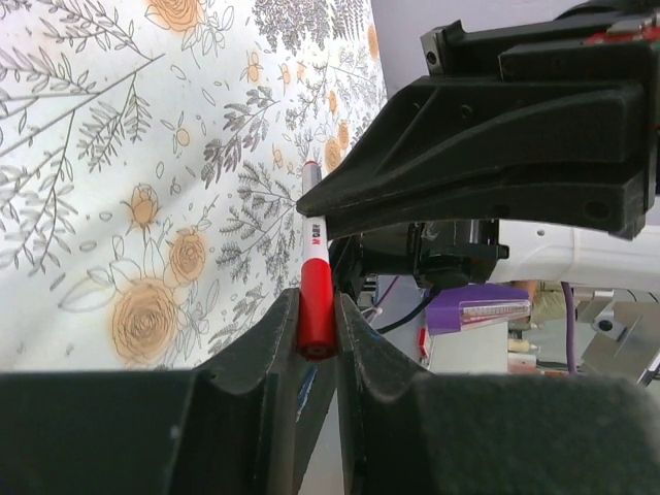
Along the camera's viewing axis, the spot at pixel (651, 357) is 639 mm out.
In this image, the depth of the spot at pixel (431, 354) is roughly 923 mm.
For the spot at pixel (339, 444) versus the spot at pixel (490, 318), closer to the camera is the spot at pixel (339, 444).
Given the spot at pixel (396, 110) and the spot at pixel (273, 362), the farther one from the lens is the spot at pixel (396, 110).
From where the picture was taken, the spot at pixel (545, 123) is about 128 mm away.
